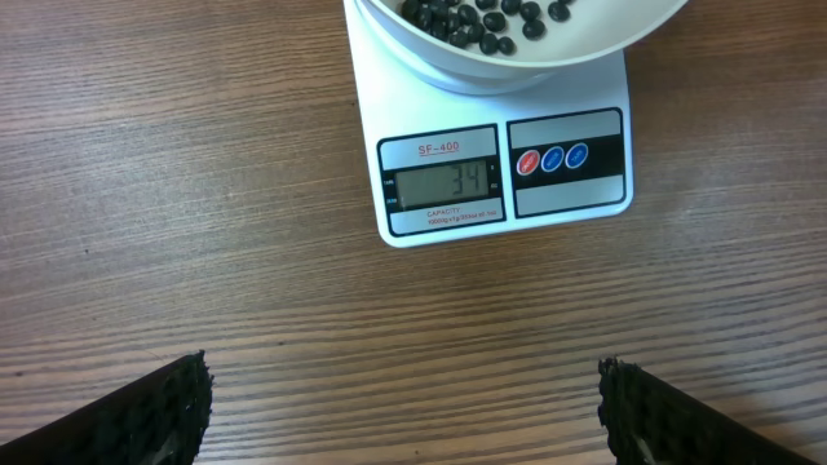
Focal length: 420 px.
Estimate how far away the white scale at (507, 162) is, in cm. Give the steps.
Physical span ≈ 15.0 cm
Edge pixels: (363, 125), (626, 86)
Span in the image = sqrt((626 - 363)^2 + (125 - 86)^2) = 266 px
Distance = focal length * physical span / span in the image = 420 * 15.0 / 266 = 23.7 cm
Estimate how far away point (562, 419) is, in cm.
27.0
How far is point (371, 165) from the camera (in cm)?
23.2
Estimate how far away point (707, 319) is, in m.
0.272
